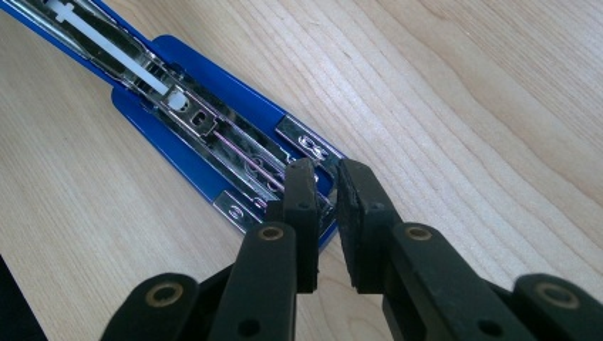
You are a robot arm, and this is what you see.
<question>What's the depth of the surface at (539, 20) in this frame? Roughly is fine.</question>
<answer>~15cm</answer>
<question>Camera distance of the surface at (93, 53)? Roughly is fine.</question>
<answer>~13cm</answer>
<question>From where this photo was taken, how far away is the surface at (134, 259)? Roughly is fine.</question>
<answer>~15cm</answer>
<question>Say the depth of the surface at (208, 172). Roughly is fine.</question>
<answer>~15cm</answer>
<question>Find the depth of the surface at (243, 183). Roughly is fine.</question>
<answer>~14cm</answer>
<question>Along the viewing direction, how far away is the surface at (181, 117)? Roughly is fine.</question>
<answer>~14cm</answer>
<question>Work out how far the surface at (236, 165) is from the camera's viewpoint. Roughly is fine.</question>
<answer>~15cm</answer>
